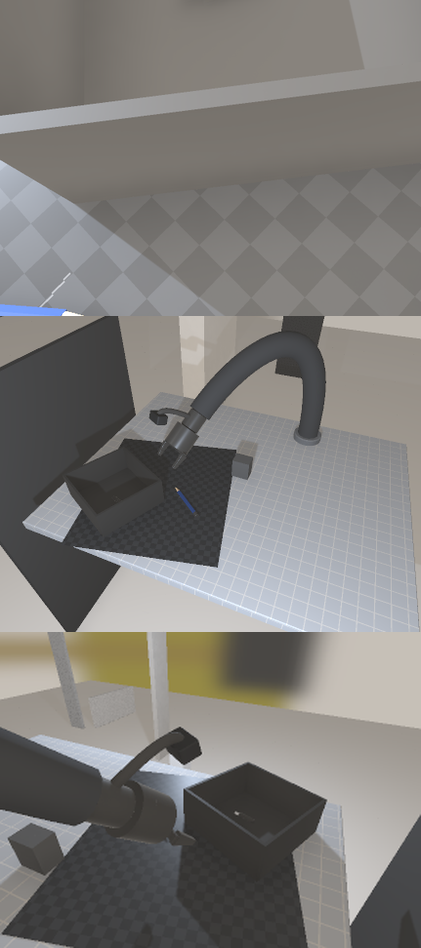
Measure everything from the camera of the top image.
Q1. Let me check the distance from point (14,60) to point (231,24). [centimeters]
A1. around 10.4 centimeters

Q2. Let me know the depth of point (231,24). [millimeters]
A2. around 221 millimeters

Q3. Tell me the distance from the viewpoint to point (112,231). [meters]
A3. around 0.198 meters

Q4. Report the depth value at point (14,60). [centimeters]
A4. around 15.3 centimeters

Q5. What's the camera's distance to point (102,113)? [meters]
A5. around 0.129 meters

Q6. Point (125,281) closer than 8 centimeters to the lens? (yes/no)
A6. no

